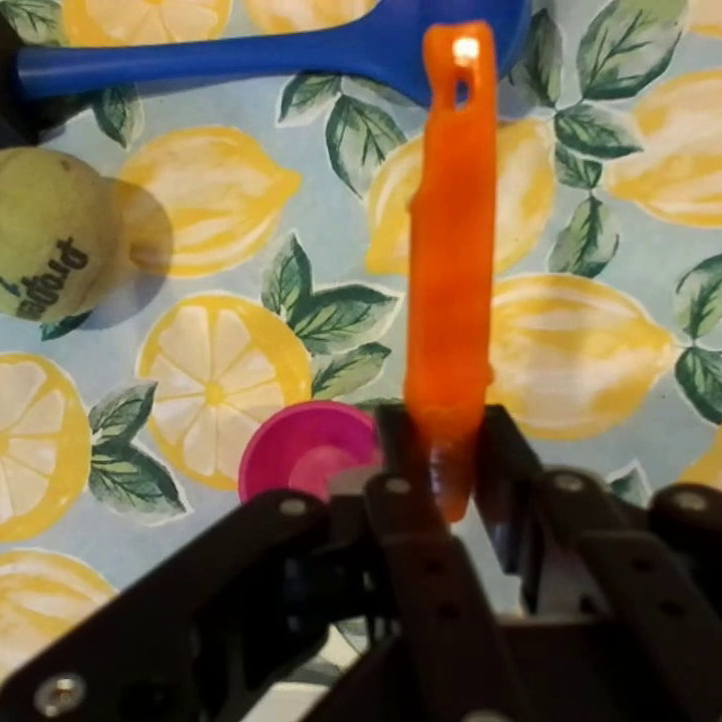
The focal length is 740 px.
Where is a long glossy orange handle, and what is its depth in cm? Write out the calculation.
Position in the image: (452, 207)
Opposite edges: (410, 269), (491, 272)
Size in the image = sqrt((491 - 410)**2 + (272 - 269)**2) = 81 px
Physical size ~ 1.6 cm
Distance = focal length * physical size / size in the image = 740 * 1.6 / 81 = 14.6 cm
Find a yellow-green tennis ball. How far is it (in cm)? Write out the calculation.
Position in the image: (33, 222)
Opposite edges: (32, 147), (32, 319)
Size in the image = 319 - 147 = 172 px
Physical size ~ 6.3 cm
Distance = focal length * physical size / size in the image = 740 * 6.3 / 172 = 27.1 cm
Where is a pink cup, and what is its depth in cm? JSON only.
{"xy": [314, 439], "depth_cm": 28.1}
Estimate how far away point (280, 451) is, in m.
0.280
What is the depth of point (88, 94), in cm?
33.2
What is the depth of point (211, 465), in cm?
30.2
